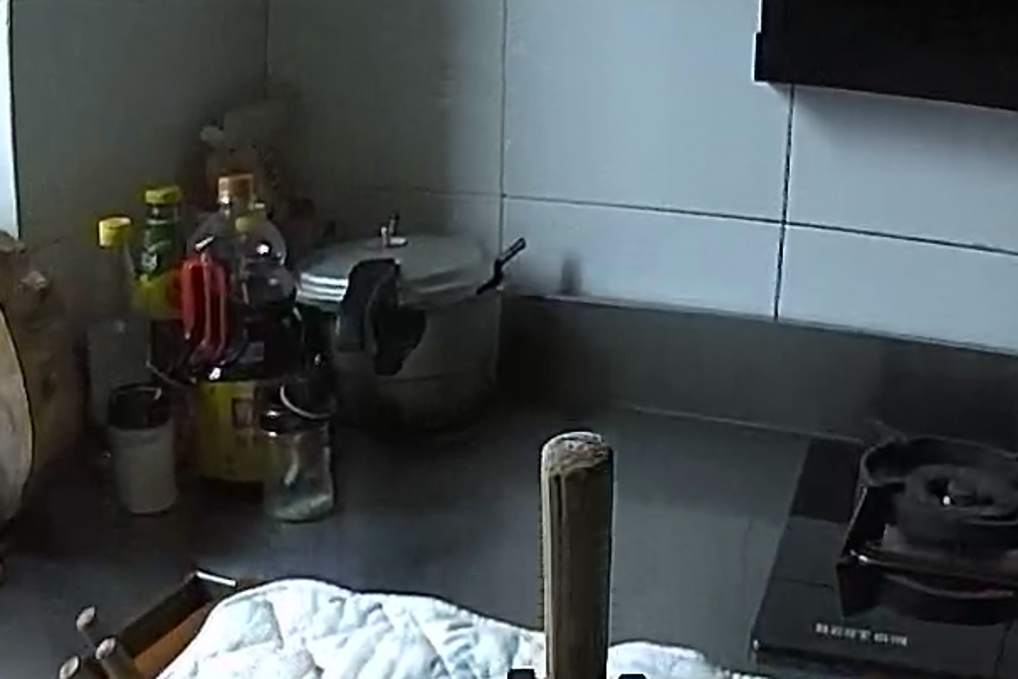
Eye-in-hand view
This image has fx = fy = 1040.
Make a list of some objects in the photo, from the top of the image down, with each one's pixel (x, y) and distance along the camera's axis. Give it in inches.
1. metal pot: [410, 325], 38.9 in
2. glass jar: [141, 431], 34.2 in
3. glass jar: [299, 486], 35.3 in

